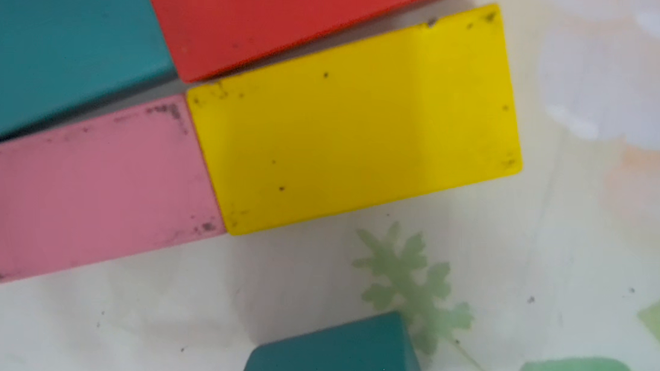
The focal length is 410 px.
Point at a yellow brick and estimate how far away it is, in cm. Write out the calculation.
Location: (377, 120)
Edge pixels: (209, 169), (511, 86)
Apparent size = √((511 − 209)² + (169 − 86)²) = 313 px
Actual size ≈ 6.0 cm
Distance = focal length × actual size / apparent size = 410 × 6.0 / 313 = 7.9 cm
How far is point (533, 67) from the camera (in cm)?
8.6
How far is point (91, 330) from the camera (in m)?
0.11
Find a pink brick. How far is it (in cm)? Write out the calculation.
Location: (96, 190)
Edge pixels: (60, 128), (97, 261)
Apparent size = √((97 − 60)² + (261 − 128)²) = 138 px
Actual size ≈ 2.8 cm
Distance = focal length × actual size / apparent size = 410 × 2.8 / 138 = 8.3 cm
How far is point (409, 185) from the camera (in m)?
0.08
